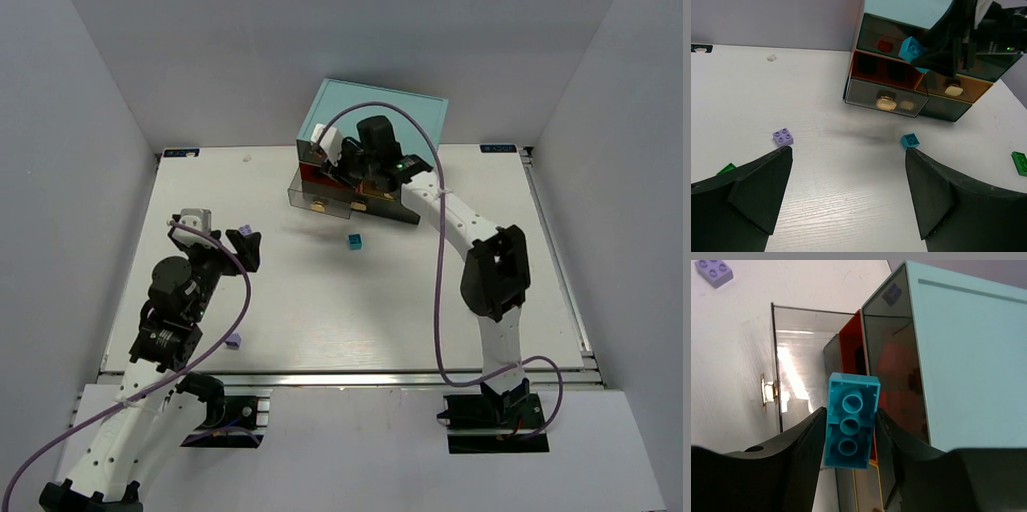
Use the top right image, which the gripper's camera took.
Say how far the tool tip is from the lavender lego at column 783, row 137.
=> 31.6 centimeters
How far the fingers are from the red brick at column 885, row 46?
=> 32.7 centimeters
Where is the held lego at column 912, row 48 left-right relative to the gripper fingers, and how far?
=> Right 10.3 centimeters
